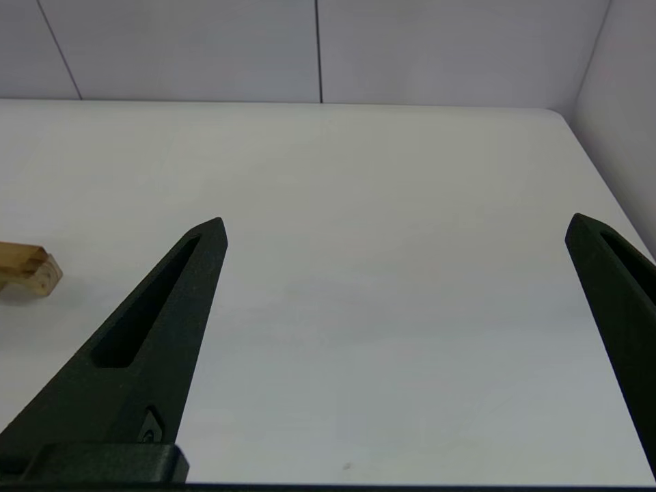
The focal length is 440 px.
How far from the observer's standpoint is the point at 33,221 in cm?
54.6

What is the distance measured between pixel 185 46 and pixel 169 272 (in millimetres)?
725

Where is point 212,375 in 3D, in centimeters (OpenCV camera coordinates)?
(-9.5, 10.8, 37.2)

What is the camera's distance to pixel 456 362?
14.58 inches

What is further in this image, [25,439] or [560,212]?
[560,212]

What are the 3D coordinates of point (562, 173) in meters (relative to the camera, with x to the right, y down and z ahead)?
(0.321, -0.100, 0.585)

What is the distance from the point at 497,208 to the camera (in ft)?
1.742

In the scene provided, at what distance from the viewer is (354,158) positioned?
62.8 cm

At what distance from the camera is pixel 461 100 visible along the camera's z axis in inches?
29.21

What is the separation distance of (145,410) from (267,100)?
0.752m

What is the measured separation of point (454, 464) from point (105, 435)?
29.9 cm

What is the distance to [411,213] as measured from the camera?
0.527 metres

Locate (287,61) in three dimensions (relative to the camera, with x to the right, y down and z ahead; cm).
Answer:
(-6.5, -30.1, 72.2)

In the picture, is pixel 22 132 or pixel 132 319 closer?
pixel 132 319

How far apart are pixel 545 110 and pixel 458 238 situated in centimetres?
40.6

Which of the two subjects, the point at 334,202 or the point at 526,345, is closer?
the point at 526,345

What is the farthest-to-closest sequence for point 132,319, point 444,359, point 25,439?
point 444,359
point 132,319
point 25,439

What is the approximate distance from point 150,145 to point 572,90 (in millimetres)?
686

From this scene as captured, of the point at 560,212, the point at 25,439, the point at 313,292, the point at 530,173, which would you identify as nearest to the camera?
the point at 25,439

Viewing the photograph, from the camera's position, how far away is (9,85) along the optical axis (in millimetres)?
798

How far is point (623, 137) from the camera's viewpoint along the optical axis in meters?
0.588

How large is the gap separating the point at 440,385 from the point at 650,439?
28.3 cm

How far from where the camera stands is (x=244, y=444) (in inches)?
12.88
